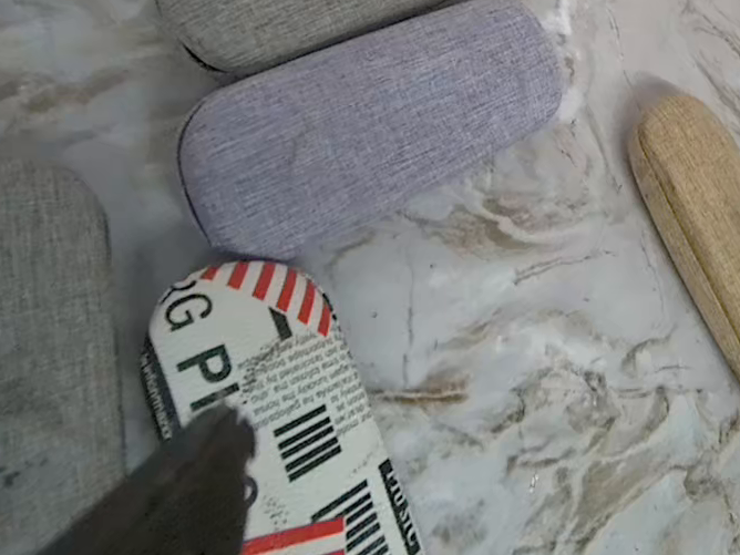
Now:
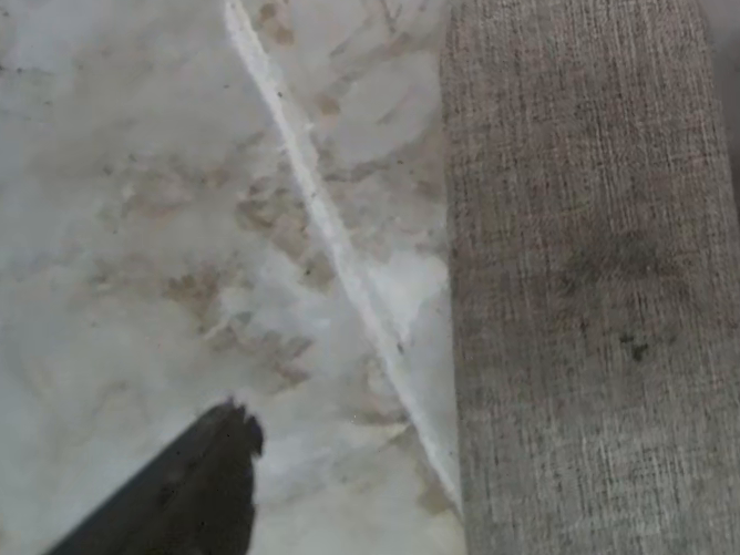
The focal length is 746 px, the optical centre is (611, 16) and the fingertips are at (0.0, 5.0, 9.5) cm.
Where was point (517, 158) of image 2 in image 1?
out of view
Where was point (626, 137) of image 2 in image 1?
[14, 307]
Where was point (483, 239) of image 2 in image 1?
out of view
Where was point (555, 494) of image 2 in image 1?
out of view
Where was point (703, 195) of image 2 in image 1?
[84, 344]
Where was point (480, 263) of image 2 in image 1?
out of view
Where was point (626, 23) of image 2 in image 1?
[24, 219]
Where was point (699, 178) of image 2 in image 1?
[81, 331]
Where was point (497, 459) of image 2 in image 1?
out of view
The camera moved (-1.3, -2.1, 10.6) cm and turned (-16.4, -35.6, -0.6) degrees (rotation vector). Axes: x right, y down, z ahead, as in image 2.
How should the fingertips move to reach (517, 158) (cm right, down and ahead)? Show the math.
Match in image 1: out of view, so can't triangulate
Depth ≈ 15.2 cm
Right of the camera ≈ -1.9 cm
Down from the camera ≈ 2.7 cm
Offset = (right, down, depth) − fingertips = (-1.9, 2.7, 15.2) − (0.0, 5.0, 9.5) = (-1.9, -2.3, 5.7) cm
Is that point where the fingertips would close? no
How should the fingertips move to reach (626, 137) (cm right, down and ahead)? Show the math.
Match in image 1: (14, 307)
Lens distortion: small, but non-square pixels can throw off triangulation
Depth ≈ 15.3 cm
Right of the camera ≈ 0.3 cm
Down from the camera ≈ 2.3 cm
Offset = (right, down, depth) − fingertips = (0.3, 2.3, 15.3) − (0.0, 5.0, 9.5) = (0.3, -2.7, 5.8) cm
Is that point where the fingertips would close? no
